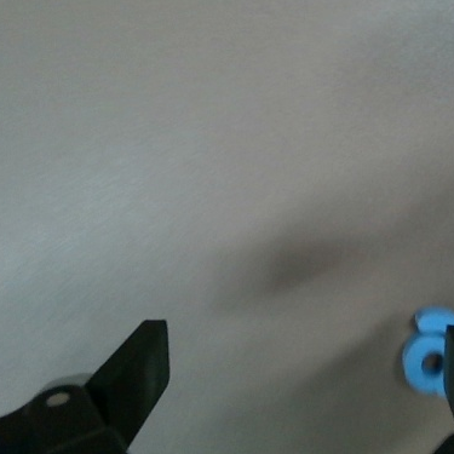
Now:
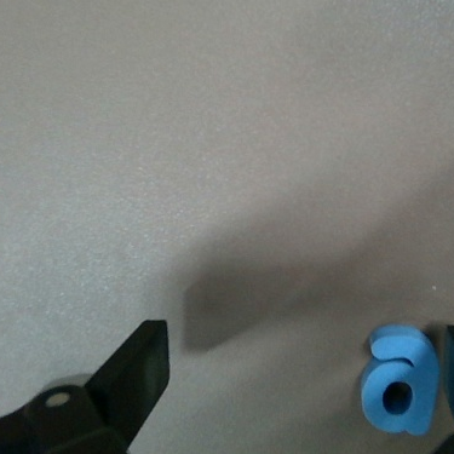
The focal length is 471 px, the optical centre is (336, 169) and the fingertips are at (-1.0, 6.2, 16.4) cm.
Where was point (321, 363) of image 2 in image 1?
[368, 331]
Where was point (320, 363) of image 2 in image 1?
[367, 331]
